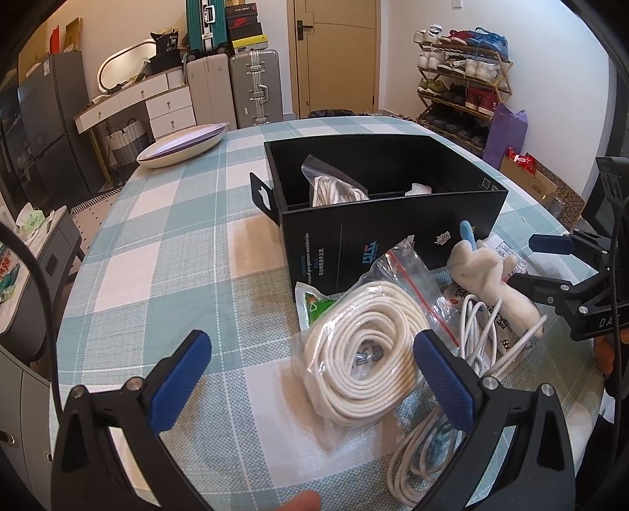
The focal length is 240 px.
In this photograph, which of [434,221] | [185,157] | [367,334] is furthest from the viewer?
[185,157]

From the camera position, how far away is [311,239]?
0.420 feet

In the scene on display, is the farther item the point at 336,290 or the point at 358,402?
the point at 336,290

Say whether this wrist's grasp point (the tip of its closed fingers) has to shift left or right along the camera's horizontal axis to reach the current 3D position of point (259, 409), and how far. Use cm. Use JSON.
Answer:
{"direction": "left", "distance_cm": 3.0}

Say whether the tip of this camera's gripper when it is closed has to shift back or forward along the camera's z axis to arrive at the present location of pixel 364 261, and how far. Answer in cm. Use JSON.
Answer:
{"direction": "forward", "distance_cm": 2.2}

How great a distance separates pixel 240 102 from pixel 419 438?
6.228ft

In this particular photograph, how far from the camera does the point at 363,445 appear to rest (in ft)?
0.33

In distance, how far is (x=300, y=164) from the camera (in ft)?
0.70

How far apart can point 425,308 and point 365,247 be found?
2.11 inches

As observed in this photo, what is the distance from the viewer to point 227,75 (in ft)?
4.03

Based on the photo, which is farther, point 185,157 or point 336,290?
point 185,157

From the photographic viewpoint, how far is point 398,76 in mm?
1727

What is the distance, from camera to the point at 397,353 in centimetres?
11.1

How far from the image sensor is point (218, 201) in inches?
10.40

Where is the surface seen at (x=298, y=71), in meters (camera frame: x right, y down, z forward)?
(-0.137, -1.754, 1.720)

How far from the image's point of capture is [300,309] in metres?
0.14

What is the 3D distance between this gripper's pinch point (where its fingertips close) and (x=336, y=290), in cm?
4.3

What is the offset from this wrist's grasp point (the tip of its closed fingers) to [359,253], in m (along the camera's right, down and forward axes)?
(0.028, -0.040, 0.015)

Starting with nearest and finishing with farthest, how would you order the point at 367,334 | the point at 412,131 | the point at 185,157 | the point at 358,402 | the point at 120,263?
1. the point at 358,402
2. the point at 367,334
3. the point at 120,263
4. the point at 185,157
5. the point at 412,131

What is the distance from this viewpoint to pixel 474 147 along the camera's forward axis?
3.685 ft

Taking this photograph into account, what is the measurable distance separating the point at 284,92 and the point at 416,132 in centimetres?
194.7

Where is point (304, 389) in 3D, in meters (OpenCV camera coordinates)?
(-0.005, 0.073, 0.124)

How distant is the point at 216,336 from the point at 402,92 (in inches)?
98.85

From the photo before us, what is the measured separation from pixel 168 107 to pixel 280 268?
5.990 feet

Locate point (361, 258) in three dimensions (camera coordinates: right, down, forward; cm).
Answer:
(3.0, -0.2, 15.0)

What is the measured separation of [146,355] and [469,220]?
0.836 ft
